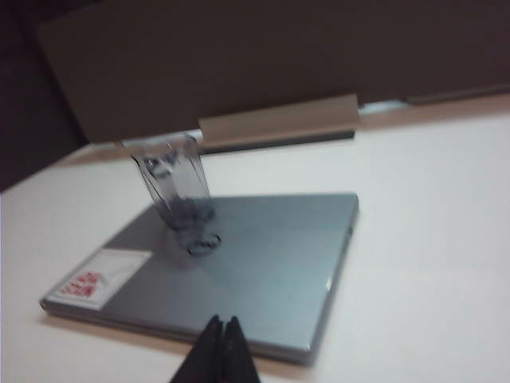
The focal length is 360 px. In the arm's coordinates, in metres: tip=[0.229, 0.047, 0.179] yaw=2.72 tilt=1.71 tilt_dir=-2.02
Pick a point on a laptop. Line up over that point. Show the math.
Laptop: pixel (263, 264)
Spot straight below the gripper: below the image
Offset right in the image: about -0.025 m
Offset up in the image: about 0.235 m
Image right, in the arm's axes = (cos(yaw), sin(yaw)) = (cos(2.72), sin(2.72)) = (-0.912, 0.409)
Image up, in the arm's axes = (-sin(yaw), cos(yaw)) = (-0.409, -0.912)
Move = offset right * image right + offset up * image up = -0.025 * (-0.912, 0.409) + 0.235 * (-0.409, -0.912) = (-0.073, -0.225) m
Goal = tip + move = (0.229, 0.047) + (-0.073, -0.225) = (0.156, -0.178) m
Length of the move = sqrt((-0.073)^2 + (-0.225)^2) = 0.237 m
Lined up before moving (within 0.02 m)? 0.237 >= 0.02, so no
